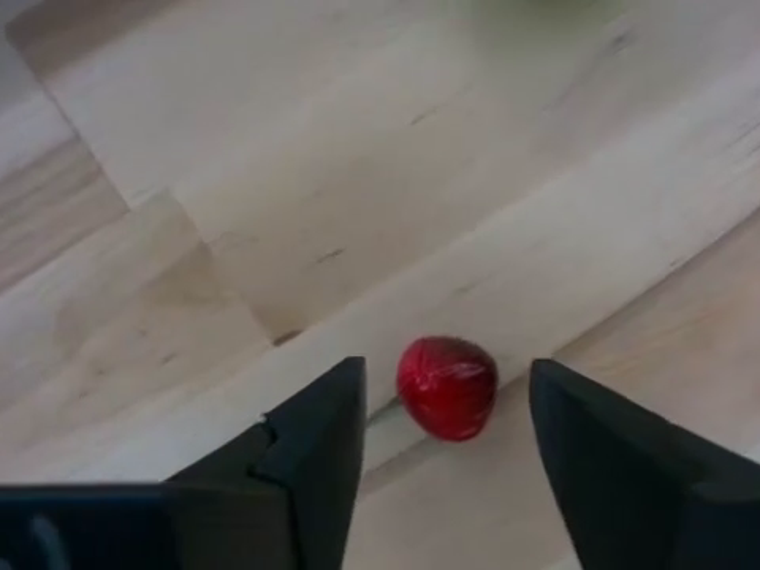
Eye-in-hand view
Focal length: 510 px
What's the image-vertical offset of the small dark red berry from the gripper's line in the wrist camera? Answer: The small dark red berry is 3 millimetres down.
